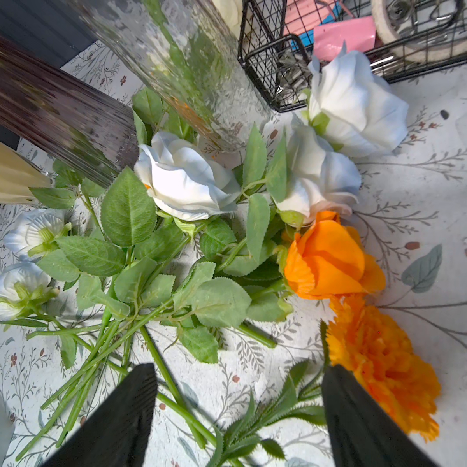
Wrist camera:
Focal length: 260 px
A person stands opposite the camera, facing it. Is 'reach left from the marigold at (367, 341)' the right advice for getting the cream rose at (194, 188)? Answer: no
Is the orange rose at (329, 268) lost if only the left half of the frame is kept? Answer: yes
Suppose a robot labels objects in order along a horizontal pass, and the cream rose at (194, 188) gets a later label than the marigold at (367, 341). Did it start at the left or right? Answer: right
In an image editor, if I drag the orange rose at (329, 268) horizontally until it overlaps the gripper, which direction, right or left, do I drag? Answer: left
